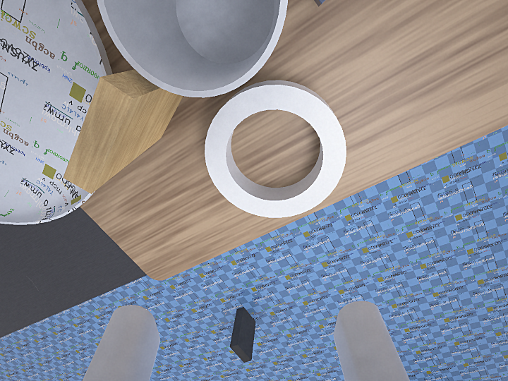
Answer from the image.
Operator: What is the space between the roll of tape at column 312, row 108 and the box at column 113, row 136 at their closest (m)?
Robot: 0.031
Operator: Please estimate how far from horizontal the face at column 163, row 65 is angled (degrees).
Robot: 87
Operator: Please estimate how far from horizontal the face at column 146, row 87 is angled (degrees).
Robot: 90
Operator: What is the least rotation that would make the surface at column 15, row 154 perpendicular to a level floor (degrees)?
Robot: 90
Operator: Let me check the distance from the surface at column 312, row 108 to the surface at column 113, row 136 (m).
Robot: 0.131
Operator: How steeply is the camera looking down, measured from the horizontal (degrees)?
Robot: 62
